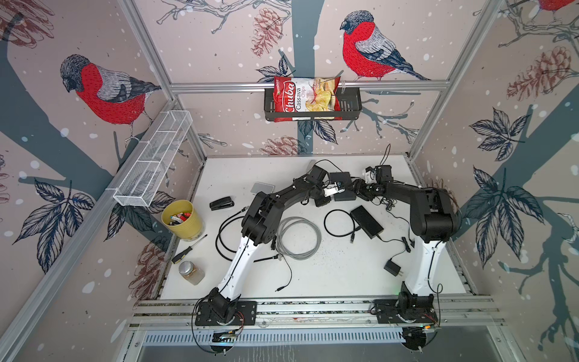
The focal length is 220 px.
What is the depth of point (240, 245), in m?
0.643
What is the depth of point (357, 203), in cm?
105.1
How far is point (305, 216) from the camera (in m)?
0.990
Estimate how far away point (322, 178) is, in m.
0.885
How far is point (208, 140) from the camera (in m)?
1.192
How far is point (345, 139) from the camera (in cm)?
120.9
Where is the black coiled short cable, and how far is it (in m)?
(352, 234), 0.929 m
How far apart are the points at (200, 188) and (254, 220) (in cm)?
60.0
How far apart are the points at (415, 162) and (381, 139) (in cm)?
25.5
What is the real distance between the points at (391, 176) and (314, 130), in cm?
47.5
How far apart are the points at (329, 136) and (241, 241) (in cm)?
76.7
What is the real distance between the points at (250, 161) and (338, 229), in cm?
61.8
